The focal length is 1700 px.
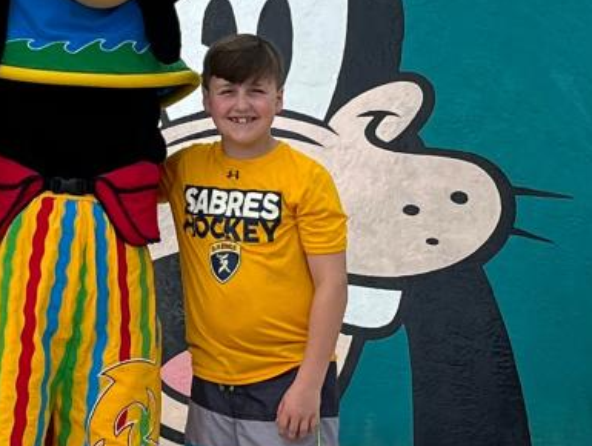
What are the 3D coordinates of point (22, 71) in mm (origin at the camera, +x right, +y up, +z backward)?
(-536, 297, -3321)

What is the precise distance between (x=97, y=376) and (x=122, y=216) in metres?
0.32

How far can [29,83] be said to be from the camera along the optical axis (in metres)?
3.34

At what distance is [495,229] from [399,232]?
0.87ft

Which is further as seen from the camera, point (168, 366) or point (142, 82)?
point (168, 366)

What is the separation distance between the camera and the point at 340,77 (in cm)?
462

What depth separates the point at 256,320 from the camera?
3411mm

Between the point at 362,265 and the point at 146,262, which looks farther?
the point at 362,265

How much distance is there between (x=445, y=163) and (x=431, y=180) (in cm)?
6

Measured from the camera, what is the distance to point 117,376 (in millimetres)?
3353

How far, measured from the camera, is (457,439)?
14.9 ft

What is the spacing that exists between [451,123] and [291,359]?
137 cm

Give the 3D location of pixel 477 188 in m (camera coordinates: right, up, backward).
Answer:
(0.49, 0.09, -4.63)

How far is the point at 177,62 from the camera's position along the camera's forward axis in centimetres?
353

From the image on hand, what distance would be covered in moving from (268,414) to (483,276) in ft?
4.32

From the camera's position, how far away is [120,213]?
3.38 m

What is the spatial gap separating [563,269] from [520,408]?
395 mm

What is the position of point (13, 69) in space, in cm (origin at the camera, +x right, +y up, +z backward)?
(-55, 30, -332)

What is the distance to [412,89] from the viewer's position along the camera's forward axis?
15.2ft

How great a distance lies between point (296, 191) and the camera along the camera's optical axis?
3.40 m

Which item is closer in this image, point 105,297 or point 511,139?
point 105,297
